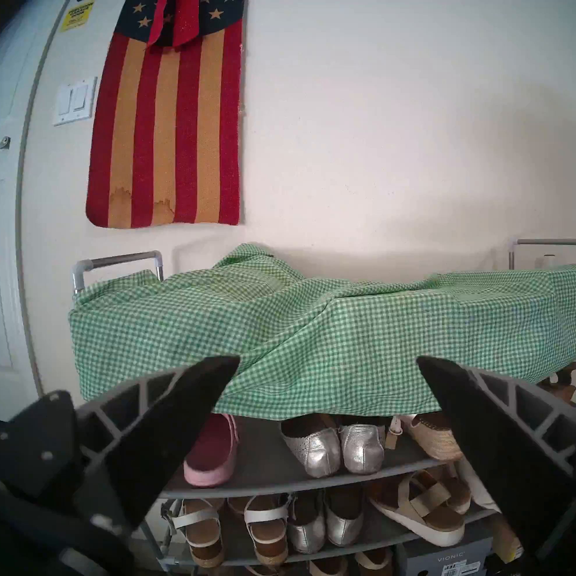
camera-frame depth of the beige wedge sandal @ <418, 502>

44.3 cm

